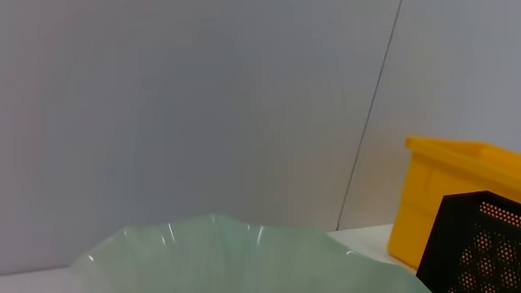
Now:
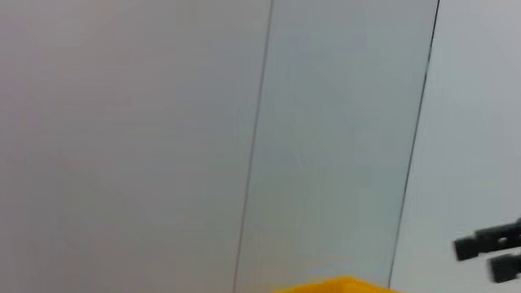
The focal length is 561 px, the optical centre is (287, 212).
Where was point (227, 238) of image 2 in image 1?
[366, 75]
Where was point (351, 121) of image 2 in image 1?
out of view
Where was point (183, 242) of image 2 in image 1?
[323, 66]
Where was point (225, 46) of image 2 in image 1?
out of view
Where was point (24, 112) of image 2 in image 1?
out of view
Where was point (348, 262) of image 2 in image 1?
[478, 138]
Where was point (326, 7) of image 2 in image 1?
out of view
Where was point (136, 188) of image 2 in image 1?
out of view
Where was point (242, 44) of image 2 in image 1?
out of view
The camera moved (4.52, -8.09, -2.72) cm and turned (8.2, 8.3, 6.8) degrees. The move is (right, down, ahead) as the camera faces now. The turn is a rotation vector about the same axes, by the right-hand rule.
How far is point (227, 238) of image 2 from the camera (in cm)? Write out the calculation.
Match in image 1: (366, 75)
Lens distortion: small
With the camera's turn undone = (366, 75) rotated by (-8.2, -8.3, -6.8) degrees = (272, 155)
Parallax in y = 155 - 238 = -83 px
Pixels from centre = 155 - 212 = -57 px
Depth = (focal length * move down - pixels from centre * move ahead) / parallax = (561 * (-8.09) - (-57) * (-2.72)) / (-83) = (-4538.49 - 155.04) / (-83) = -4693.53 / (-83) = 56.5 cm
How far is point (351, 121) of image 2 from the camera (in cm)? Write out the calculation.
Match in image 1: out of view, so can't triangulate
Estimated depth ~ 71.7 cm
